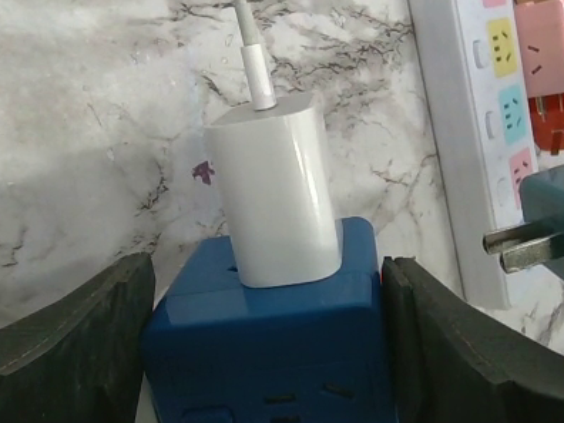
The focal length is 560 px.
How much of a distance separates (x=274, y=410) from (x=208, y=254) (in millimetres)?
52

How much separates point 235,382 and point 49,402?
52mm

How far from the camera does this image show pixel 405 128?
1.037 ft

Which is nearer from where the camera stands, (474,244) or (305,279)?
(305,279)

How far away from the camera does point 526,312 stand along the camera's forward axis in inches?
16.97

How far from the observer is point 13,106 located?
0.170 m

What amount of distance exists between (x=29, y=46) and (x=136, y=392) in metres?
0.111

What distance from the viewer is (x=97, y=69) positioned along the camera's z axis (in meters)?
0.189

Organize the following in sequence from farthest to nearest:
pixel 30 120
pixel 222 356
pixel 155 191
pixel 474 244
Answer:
pixel 474 244, pixel 155 191, pixel 30 120, pixel 222 356

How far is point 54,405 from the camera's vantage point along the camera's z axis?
0.087 m

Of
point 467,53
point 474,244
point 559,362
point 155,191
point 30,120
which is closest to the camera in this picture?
point 559,362

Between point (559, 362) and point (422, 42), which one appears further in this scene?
point (422, 42)

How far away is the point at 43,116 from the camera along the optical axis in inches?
6.93

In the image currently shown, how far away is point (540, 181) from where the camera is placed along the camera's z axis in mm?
143

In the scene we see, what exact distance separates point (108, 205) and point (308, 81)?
0.380 feet

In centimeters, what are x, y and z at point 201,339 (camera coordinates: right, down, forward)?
(-1.8, 2.9, 12.9)

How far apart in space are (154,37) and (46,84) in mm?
45

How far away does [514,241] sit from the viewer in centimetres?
14.4

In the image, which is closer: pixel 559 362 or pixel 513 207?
pixel 559 362

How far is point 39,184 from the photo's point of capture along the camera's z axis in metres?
0.175

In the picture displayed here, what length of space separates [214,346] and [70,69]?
0.108 metres

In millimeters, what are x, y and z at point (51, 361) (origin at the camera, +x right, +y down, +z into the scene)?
(-35, 23, 86)

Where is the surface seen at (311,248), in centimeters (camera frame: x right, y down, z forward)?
(0.7, 0.9, 13.5)
